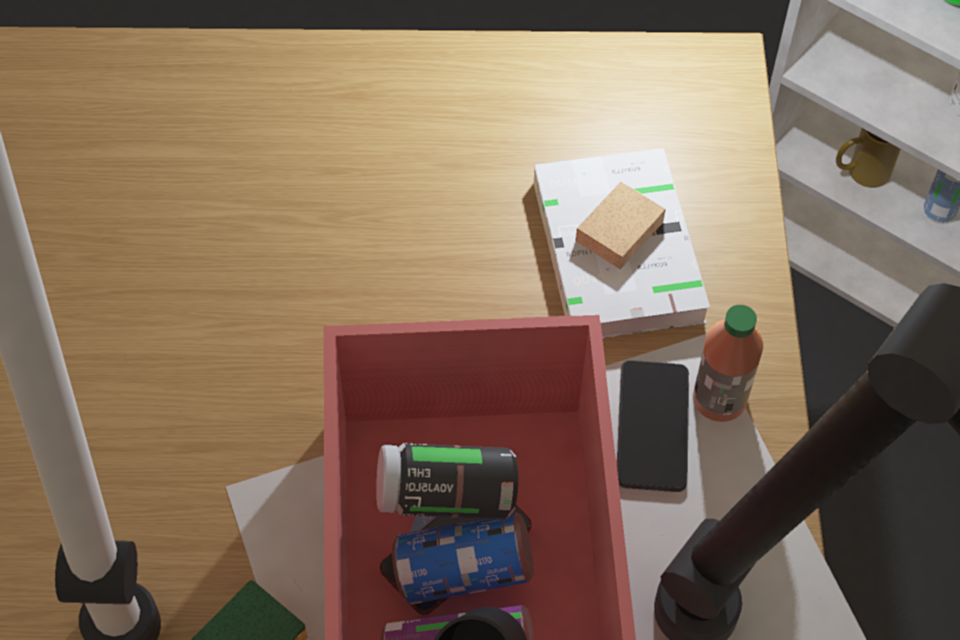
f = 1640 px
Which one's further back, the can seen at 462,558 or the box seen at 620,225?

The box

For this image, determine the depth of the bottle seen at 728,365.

1.59 m

Camera distance of the book seen at 649,274?

1.74 m

